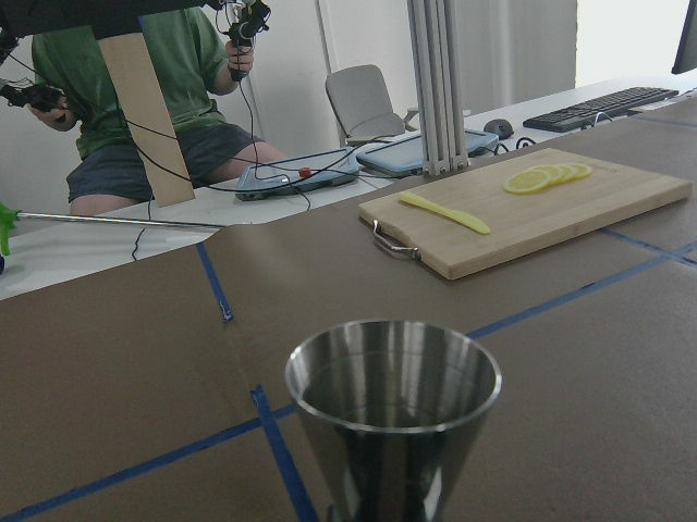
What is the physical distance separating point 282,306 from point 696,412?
1.154 feet

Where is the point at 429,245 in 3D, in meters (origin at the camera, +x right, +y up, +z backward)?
(0.086, 0.020, -0.543)

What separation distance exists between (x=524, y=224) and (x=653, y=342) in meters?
0.206

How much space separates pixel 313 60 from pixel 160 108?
1.584m

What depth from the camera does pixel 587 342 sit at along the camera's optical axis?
0.388 metres

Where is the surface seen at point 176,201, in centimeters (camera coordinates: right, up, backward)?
(-42.6, 15.4, -125.4)

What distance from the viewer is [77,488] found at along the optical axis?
340mm

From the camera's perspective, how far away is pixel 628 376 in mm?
348

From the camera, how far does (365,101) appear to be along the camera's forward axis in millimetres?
2357

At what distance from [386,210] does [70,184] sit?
114.2 cm

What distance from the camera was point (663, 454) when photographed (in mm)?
289

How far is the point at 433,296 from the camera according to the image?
0.482 metres

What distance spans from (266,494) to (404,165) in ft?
2.993

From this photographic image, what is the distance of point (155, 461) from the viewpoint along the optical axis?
35.2cm

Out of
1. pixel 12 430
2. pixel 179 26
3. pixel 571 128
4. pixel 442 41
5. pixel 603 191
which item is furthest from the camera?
pixel 179 26

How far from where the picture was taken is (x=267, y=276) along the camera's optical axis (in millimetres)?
579

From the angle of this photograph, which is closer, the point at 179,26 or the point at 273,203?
the point at 273,203

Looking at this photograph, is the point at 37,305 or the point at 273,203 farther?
the point at 273,203

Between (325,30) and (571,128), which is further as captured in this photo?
(325,30)

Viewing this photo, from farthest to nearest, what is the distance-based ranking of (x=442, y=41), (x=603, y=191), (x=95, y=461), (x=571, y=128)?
(x=571, y=128) → (x=442, y=41) → (x=603, y=191) → (x=95, y=461)

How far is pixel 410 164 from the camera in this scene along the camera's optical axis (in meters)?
1.133

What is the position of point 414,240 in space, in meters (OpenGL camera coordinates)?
(0.072, 0.025, -0.560)

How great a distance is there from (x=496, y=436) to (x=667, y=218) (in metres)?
0.371
